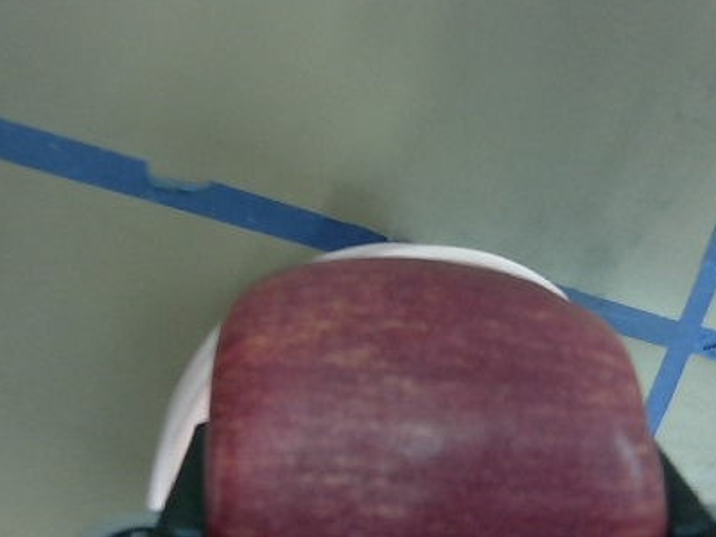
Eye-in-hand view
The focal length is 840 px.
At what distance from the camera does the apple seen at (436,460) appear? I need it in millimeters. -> approx. 115 mm
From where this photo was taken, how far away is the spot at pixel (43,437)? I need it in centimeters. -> approx. 22.9 cm
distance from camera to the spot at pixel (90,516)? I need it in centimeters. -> approx. 23.8 cm
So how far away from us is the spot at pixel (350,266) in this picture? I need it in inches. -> approx. 5.5 in
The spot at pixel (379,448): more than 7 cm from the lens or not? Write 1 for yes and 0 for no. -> 1
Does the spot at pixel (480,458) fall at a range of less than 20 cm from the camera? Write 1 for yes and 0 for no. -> 1
